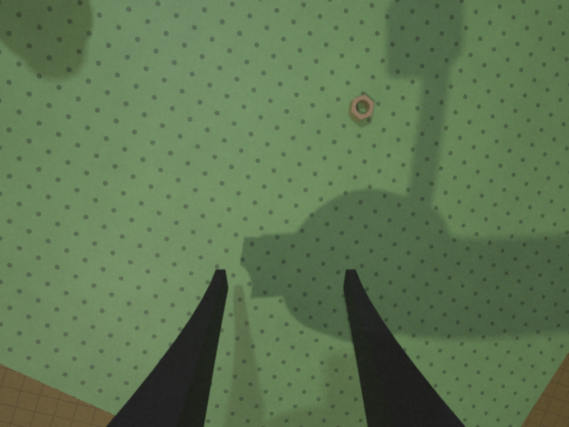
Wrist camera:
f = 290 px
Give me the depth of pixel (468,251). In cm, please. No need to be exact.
19 centimetres

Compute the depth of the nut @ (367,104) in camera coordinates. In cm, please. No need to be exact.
18 centimetres

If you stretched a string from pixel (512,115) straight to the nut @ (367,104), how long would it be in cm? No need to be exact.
10 centimetres

